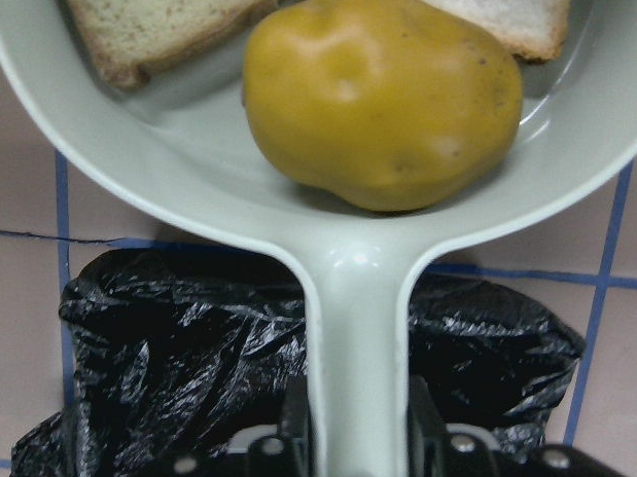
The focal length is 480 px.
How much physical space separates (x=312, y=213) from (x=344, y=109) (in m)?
0.045

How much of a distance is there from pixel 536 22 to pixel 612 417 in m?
0.409

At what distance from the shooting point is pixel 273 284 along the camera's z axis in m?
0.331

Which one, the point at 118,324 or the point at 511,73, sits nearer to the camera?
the point at 511,73

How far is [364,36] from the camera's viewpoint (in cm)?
13.8

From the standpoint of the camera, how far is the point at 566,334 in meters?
0.309

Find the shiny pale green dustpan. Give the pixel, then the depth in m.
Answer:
(183, 168), 0.178 m

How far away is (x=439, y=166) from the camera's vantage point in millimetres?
149

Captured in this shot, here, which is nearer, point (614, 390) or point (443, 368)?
point (443, 368)

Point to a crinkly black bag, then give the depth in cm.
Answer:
[175, 342], 35.3 cm

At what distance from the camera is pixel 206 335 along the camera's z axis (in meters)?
0.347

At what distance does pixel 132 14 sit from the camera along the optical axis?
17.3 centimetres

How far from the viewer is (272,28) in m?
0.147

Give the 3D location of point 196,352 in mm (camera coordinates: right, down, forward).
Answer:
(-90, 84, 354)

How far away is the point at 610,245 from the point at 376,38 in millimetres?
368

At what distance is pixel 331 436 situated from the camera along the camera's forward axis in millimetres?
137

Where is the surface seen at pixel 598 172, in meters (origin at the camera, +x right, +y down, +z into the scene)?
(0.085, -0.020, 0.145)

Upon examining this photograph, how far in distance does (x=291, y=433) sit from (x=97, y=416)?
316 millimetres

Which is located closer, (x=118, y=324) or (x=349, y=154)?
(x=349, y=154)
